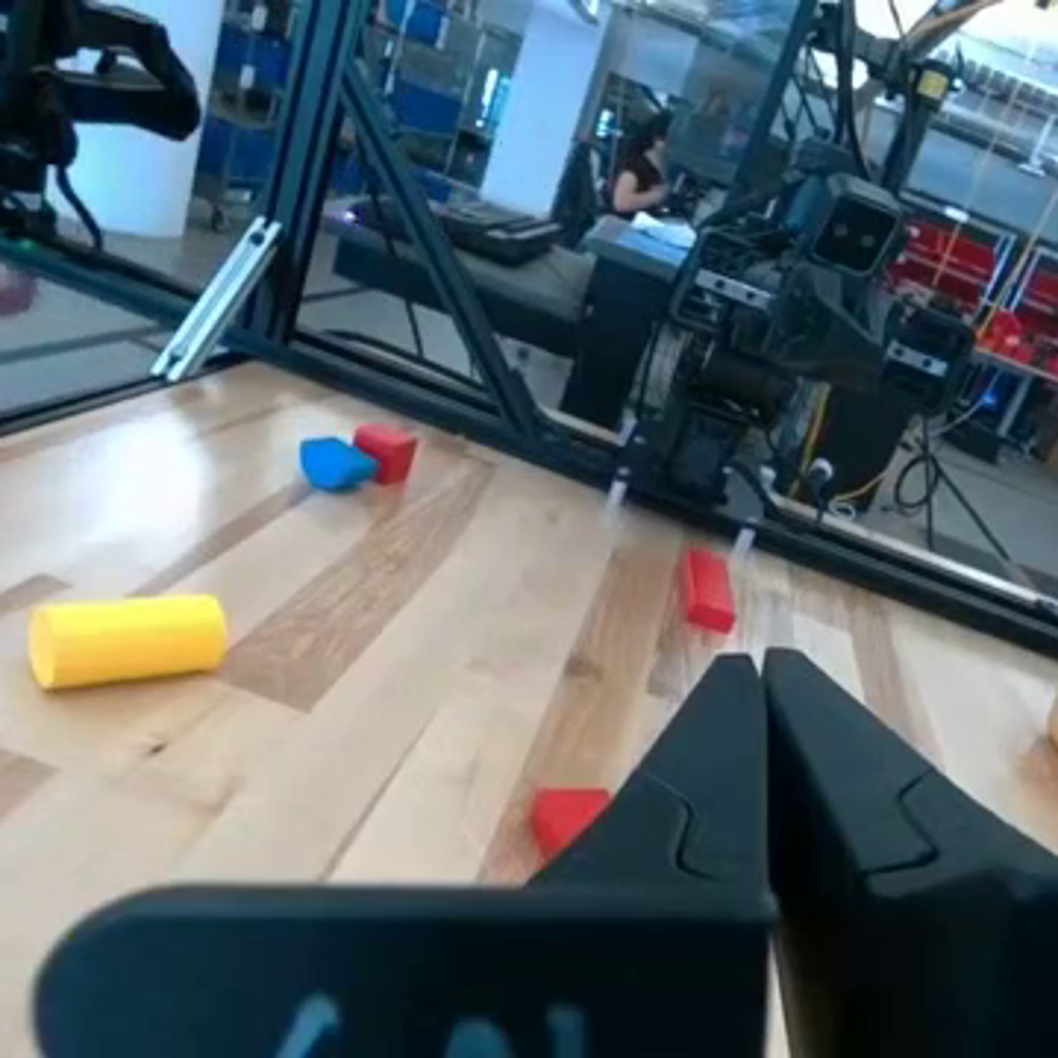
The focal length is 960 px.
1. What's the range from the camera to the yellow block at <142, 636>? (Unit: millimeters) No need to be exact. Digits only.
352
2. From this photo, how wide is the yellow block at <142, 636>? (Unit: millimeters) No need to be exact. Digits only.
28
